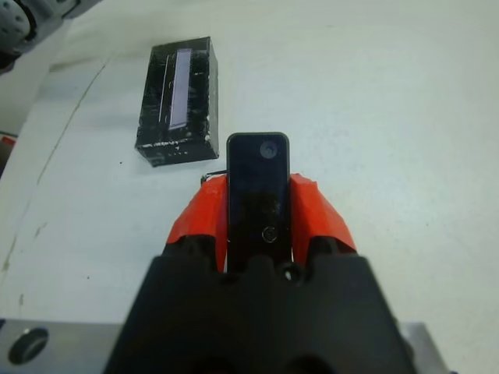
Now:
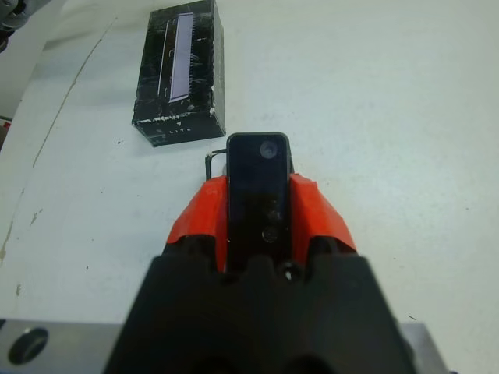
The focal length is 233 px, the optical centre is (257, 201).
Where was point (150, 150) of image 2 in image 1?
[149, 170]
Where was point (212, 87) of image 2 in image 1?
[207, 117]
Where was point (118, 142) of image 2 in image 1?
[120, 163]
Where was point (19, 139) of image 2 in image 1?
[24, 156]
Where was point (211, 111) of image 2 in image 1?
[206, 138]
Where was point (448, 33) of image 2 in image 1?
[414, 70]
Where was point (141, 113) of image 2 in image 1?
[143, 138]
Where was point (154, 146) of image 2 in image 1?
[154, 166]
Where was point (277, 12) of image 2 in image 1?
[266, 49]
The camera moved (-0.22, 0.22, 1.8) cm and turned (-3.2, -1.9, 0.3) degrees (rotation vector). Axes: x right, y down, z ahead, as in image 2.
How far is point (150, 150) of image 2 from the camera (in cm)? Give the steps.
In image 1: (149, 170)
Lens distortion: small
Without the rotation = (149, 170) rotated by (3.2, 1.9, -0.3) degrees = (157, 158)
Parallax in y = 158 - 150 = 8 px, too small to triangulate
Depth: about 16.8 cm
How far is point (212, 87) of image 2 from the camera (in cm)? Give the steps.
In image 1: (207, 117)
Lens distortion: small
Without the rotation = (207, 117) rotated by (3.2, 1.9, -0.3) degrees = (214, 103)
Parallax in y = 103 - 87 = 16 px
Pixels from centre = 103 - 201 = -98 px
Depth = (focal length * move down - pixels from centre * move ahead) / parallax = (233 * 0.22 - (-98) * 1.8) / 16 = (51.26 - (-176.4)) / 16 = 227.66 / 16 = 14.2 cm
